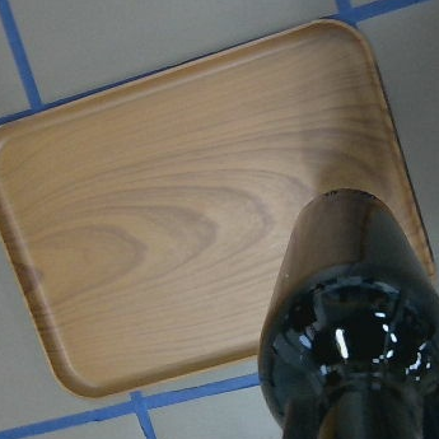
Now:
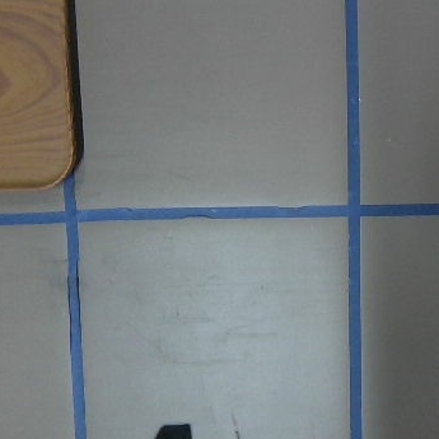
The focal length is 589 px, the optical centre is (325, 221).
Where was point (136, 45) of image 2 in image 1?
out of view
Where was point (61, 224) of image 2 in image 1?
hidden
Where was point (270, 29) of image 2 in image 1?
out of view
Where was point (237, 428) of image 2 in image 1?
out of view
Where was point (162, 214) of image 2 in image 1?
out of view
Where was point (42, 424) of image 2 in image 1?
out of view
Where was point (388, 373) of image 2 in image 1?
out of view
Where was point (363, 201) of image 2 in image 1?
out of view
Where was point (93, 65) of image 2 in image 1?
[425, 163]
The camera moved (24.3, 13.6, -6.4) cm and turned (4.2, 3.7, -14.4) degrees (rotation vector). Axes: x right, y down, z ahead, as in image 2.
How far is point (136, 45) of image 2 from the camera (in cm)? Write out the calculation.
In image 1: out of view, so can't triangulate
Depth ≈ 49.1 cm
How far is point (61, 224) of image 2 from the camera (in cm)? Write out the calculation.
In image 1: hidden, so can't triangulate
Depth ≈ 50.4 cm
